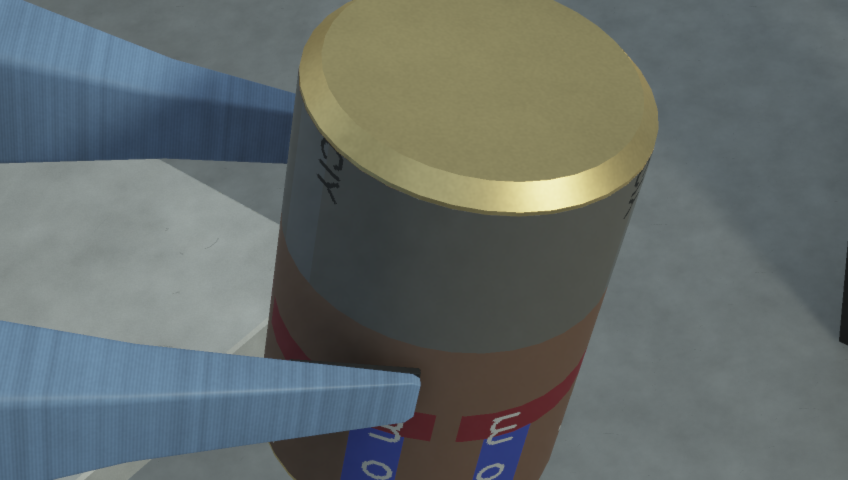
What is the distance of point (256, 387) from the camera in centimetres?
29.8

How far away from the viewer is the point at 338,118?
11.41 inches

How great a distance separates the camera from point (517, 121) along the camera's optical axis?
29.6 centimetres

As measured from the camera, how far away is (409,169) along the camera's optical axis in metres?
0.283

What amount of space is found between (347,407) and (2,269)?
64.2cm

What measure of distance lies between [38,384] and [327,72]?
0.267 ft

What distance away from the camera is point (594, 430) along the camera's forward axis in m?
1.829

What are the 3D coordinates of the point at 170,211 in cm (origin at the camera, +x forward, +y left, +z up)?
(92.4, 15.5, 1.7)

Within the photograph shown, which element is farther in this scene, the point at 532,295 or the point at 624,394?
the point at 624,394

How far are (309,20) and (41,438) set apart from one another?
2.294m

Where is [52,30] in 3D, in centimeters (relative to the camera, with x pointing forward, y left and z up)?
(35.8, 8.8, 4.9)

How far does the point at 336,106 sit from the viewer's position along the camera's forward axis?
291 mm

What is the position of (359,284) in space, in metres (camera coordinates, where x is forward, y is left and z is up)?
(0.304, 0.013, -0.009)

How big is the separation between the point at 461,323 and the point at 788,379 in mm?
1615

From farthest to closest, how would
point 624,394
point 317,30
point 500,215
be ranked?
point 624,394 > point 317,30 > point 500,215

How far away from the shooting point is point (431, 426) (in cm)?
32.5

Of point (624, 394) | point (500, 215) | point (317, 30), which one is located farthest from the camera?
point (624, 394)

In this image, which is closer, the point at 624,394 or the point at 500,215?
the point at 500,215

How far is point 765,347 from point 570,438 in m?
0.279

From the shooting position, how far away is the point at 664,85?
2.297 metres

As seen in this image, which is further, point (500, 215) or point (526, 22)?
point (526, 22)

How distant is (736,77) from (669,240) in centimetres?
37.0

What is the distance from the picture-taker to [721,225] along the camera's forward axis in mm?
2060
